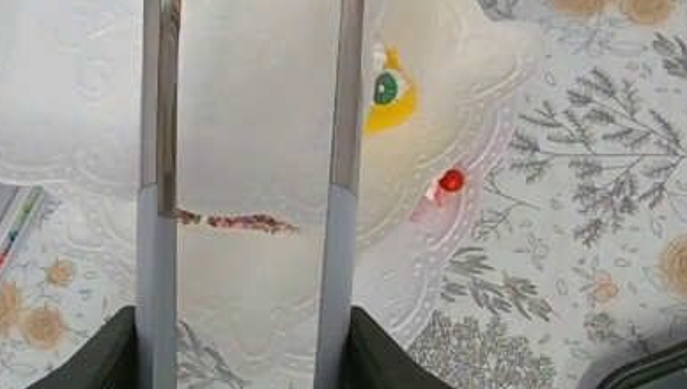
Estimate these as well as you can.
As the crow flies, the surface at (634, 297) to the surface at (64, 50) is 34.7 cm.
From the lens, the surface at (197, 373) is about 47.2 cm away.
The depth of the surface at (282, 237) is 33.1 cm.
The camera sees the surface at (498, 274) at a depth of 46.2 cm.
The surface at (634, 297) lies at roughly 45.1 cm from the camera.
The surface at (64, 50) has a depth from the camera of 23.9 cm.
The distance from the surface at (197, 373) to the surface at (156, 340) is 36.3 cm.
